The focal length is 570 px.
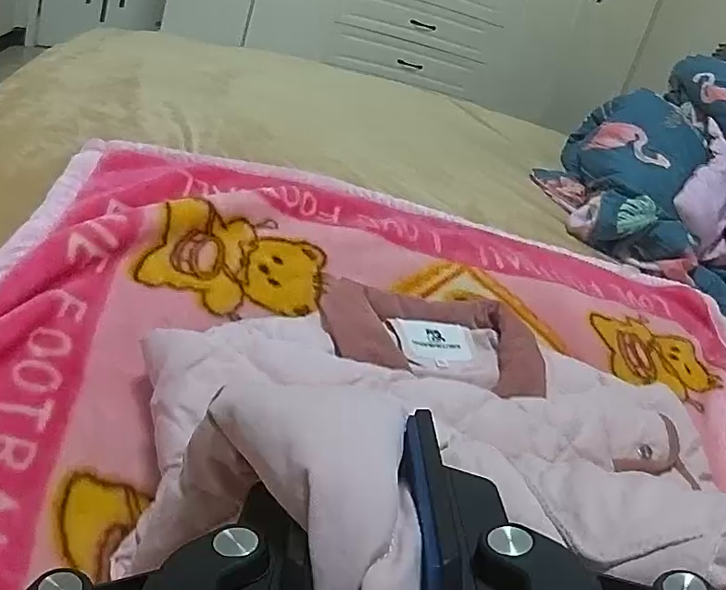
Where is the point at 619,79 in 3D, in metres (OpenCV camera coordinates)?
(1.399, -1.183, 2.746)

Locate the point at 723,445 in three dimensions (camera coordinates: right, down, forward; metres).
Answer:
(0.451, 0.189, 0.593)

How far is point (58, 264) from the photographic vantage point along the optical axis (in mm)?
493

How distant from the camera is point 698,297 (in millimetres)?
925

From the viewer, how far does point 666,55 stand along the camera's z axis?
2.47 m

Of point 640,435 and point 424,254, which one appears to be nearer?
point 640,435

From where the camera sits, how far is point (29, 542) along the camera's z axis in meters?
0.29

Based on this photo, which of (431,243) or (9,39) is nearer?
(431,243)

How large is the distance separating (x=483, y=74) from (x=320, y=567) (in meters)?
2.90

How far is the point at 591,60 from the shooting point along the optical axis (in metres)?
2.67

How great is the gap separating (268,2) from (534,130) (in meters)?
1.38

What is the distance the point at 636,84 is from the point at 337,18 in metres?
1.63

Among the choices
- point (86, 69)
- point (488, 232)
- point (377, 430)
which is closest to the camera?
point (377, 430)

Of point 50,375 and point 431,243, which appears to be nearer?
point 50,375

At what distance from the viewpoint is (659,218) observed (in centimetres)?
101.2

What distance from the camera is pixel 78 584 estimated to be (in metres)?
0.07

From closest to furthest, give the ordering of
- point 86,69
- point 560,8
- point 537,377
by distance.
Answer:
point 537,377 → point 86,69 → point 560,8

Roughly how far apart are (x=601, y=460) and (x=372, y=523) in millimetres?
407

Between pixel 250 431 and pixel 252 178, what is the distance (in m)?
0.71

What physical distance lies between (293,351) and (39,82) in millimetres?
906

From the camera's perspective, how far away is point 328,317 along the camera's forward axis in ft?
1.73

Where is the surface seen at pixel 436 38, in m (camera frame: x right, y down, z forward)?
(0.351, -1.231, 2.532)

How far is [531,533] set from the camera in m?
0.08
